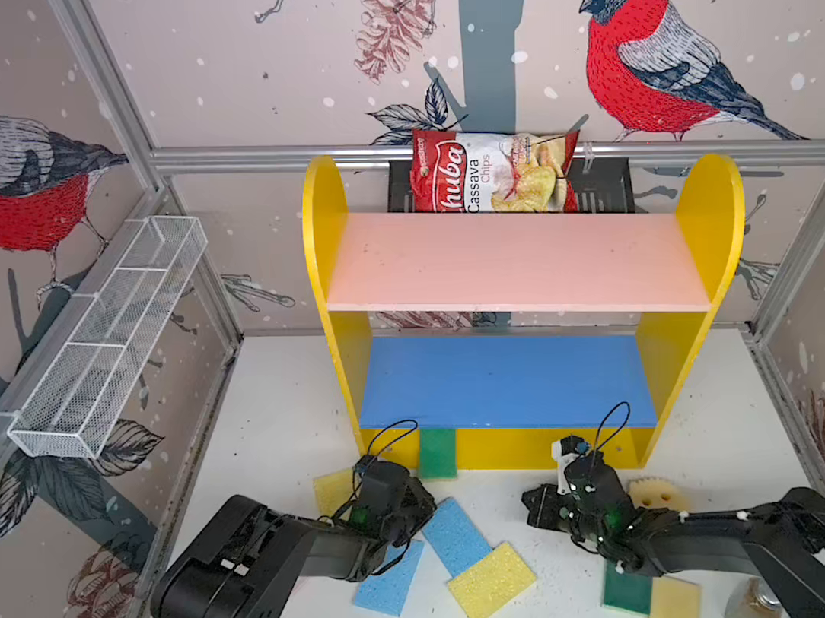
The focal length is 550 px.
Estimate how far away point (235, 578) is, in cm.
49.2
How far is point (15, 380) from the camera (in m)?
0.676
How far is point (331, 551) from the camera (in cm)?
61.8
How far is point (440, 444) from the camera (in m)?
1.018
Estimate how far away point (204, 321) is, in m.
1.169
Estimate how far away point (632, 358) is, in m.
1.008
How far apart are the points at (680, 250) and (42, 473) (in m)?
0.920
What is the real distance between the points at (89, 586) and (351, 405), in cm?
46.1
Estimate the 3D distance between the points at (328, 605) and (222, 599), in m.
0.422
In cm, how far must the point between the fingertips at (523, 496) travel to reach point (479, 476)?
9.1
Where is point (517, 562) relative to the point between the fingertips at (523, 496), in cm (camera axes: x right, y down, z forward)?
-1.3, 9.5, -4.4
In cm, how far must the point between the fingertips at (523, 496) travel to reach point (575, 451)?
14.0
